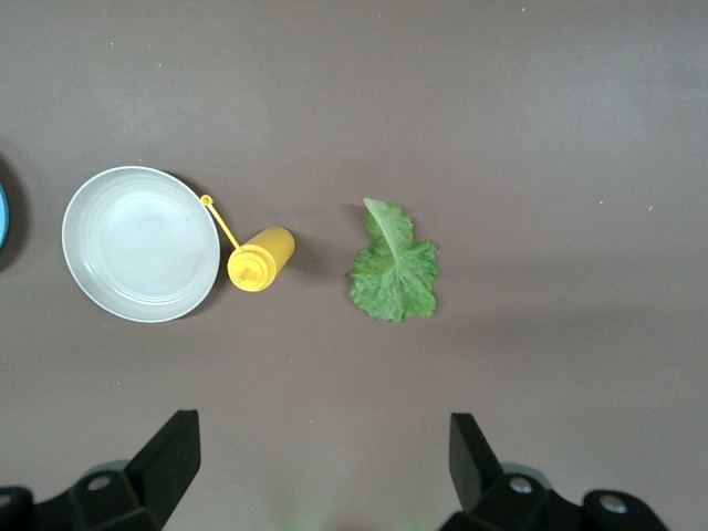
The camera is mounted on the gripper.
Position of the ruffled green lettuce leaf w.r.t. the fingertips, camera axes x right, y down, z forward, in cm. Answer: (5.9, -5.4, 37.5)
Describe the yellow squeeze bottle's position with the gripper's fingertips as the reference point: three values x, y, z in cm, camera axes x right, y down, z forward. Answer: (-8.1, -6.6, 24.4)
